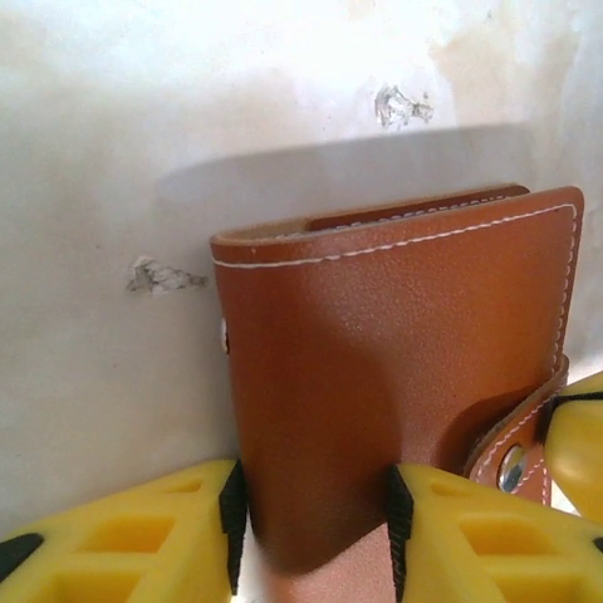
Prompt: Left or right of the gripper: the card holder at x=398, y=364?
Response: right

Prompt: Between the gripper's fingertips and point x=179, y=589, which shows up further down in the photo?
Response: point x=179, y=589

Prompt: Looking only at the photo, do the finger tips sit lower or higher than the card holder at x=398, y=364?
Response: lower

